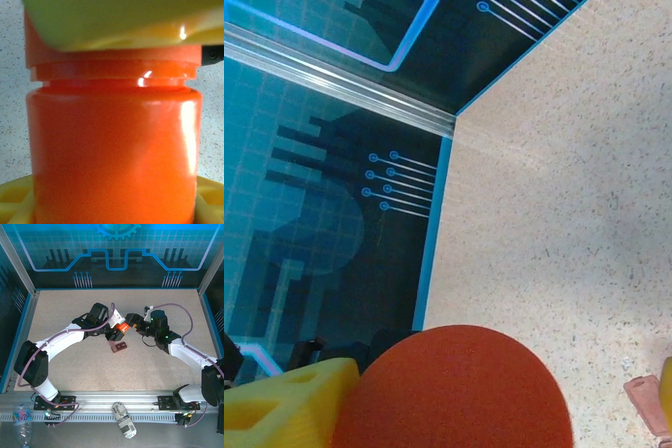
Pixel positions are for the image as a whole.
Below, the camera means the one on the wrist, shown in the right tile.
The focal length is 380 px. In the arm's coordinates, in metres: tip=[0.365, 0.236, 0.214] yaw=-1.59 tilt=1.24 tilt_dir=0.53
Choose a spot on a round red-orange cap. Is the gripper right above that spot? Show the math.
Round red-orange cap: at (452, 402)
Where the gripper would land: (509, 377)
Error right in the picture: about 0.005 m, after correcting for the viewing angle (in raw pixels, the point is left of the landing spot)
Error up in the picture: about -0.007 m
Picture right, in the arm's axes = (cos(yaw), sin(yaw)) = (cos(-1.59), sin(-1.59)) = (-0.019, -1.000)
Picture up, in the arm's axes = (-sin(yaw), cos(yaw)) = (1.000, -0.019)
Move = error right * picture right + error up * picture up = 0.005 * (-0.019, -1.000) + (-0.007) * (1.000, -0.019) = (-0.007, -0.005) m
Target = tip + move = (0.365, 0.236) + (-0.007, -0.005) = (0.358, 0.231) m
Distance to move = sqrt((-0.007)^2 + (-0.005)^2) = 0.009 m
Lined up (within 0.02 m)? 0.009 < 0.02, so yes
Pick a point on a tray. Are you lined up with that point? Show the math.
Tray: at (643, 398)
Where the gripper would land: (509, 377)
Error right in the picture: about -0.096 m, after correcting for the viewing angle (in raw pixels, the point is right of the landing spot)
Error up in the picture: about 0.007 m, after correcting for the viewing angle (in raw pixels, the point is below the landing spot)
Picture right, in the arm's axes = (cos(yaw), sin(yaw)) = (cos(-1.59), sin(-1.59)) = (-0.019, -1.000)
Picture up, in the arm's axes = (-sin(yaw), cos(yaw)) = (1.000, -0.019)
Move = error right * picture right + error up * picture up = -0.096 * (-0.019, -1.000) + 0.007 * (1.000, -0.019) = (0.009, 0.096) m
Target = tip + move = (0.365, 0.236) + (0.009, 0.096) = (0.374, 0.332) m
Distance to move = sqrt(0.009^2 + 0.096^2) = 0.096 m
Lined up (within 0.02 m)? 0.096 >= 0.02, so no
